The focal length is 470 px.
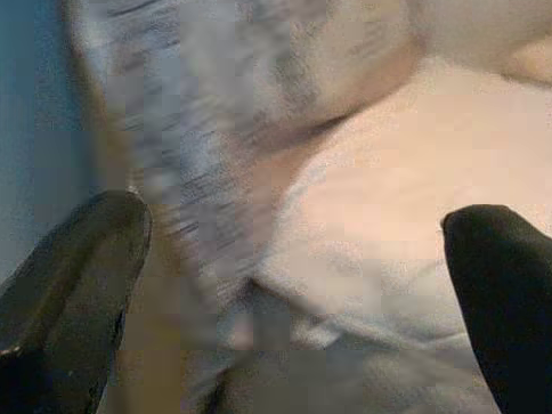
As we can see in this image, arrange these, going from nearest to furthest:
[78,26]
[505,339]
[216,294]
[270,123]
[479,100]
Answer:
[505,339]
[78,26]
[216,294]
[270,123]
[479,100]

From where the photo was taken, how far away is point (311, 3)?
646 mm

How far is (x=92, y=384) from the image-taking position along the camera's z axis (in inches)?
2.92

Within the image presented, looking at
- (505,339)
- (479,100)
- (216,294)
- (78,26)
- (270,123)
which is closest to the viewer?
(505,339)

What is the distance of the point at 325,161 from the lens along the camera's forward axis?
669 mm

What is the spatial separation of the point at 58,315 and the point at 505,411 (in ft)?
0.240

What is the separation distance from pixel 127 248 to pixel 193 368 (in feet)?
1.585

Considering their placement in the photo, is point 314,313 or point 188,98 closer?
point 188,98

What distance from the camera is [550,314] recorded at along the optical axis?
70 millimetres

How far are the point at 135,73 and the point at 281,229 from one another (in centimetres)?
23.3

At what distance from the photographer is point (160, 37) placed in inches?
15.04

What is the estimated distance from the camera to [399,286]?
1.538 feet

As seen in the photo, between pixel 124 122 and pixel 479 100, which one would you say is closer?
pixel 124 122

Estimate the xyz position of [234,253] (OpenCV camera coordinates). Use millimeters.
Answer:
(-39, 44, 438)

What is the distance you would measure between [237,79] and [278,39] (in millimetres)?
111

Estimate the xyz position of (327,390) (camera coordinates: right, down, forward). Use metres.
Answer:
(0.055, 0.195, 0.505)

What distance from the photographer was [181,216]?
0.402 metres

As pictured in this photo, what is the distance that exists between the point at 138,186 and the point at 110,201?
31.7cm

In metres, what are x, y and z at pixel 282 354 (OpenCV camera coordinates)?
(0.006, 0.159, 0.511)

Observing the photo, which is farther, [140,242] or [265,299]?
[265,299]

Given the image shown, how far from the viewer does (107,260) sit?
3.05 inches

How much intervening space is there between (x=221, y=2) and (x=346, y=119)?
415 millimetres

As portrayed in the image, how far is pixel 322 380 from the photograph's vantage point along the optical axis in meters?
0.501
